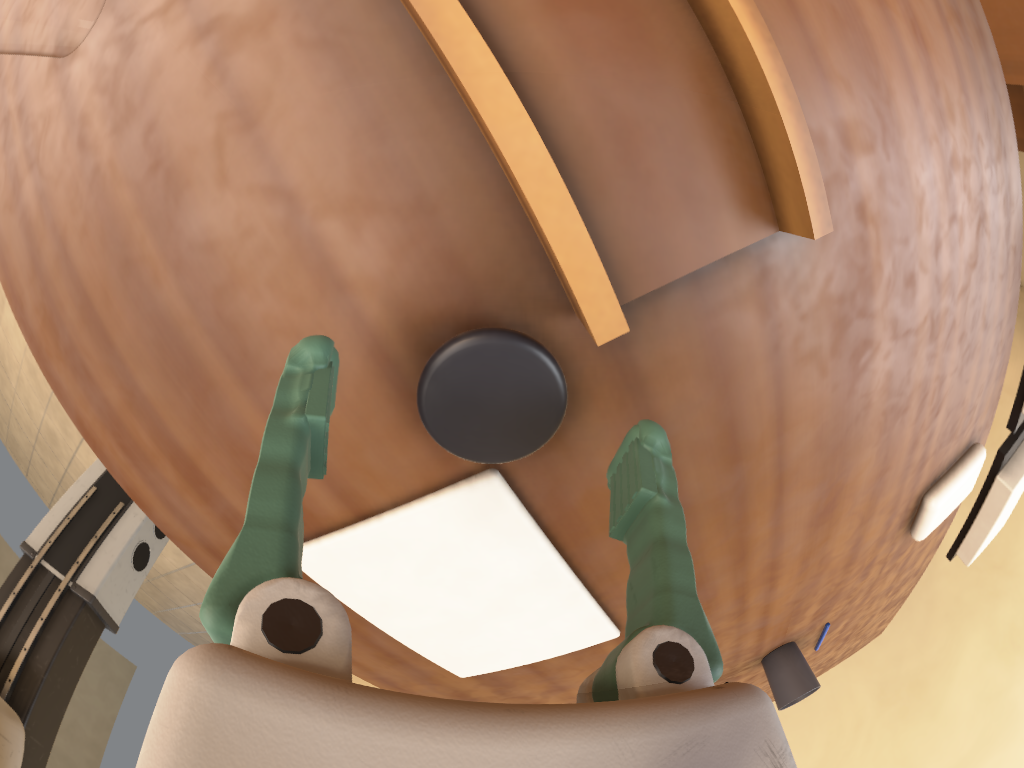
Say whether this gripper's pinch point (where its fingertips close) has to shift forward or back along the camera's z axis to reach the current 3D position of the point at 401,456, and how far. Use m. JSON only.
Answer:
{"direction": "forward", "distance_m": 0.053}

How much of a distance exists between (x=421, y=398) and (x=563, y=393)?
55 mm

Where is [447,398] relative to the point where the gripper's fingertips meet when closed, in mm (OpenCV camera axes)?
(-15, -5, 15)

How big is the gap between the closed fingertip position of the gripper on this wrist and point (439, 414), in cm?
2.6

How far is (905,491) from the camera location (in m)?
0.26

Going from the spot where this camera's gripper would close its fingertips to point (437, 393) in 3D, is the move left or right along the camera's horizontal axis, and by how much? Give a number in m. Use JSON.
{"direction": "left", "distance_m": 0.019}

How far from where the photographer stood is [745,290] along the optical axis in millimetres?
158

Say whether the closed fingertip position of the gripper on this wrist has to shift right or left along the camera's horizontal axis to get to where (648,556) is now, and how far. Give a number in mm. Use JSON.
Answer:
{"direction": "right", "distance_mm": 44}

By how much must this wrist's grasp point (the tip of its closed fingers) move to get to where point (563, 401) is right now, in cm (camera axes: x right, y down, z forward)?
(3.0, -0.4, 1.9)

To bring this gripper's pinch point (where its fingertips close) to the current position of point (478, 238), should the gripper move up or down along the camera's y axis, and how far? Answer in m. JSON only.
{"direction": "up", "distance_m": 0.066}

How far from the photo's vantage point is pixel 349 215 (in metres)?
0.14

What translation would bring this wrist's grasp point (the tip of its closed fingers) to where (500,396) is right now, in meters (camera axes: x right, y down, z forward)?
(0.005, -0.006, 0.016)

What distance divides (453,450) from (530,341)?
0.182 ft

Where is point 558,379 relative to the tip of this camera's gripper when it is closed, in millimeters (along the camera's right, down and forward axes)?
(27, -12, 14)

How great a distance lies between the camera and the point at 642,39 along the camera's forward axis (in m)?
0.10

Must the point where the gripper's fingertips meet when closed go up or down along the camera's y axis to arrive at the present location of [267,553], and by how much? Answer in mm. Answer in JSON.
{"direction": "down", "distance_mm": 18}

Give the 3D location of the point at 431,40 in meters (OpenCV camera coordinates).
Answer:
(-0.026, -0.109, 0.091)

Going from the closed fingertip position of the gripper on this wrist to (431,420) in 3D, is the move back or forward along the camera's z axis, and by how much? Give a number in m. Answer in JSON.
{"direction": "forward", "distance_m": 0.019}

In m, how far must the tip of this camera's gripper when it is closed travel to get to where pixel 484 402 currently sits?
0.02

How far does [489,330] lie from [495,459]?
5.6 centimetres
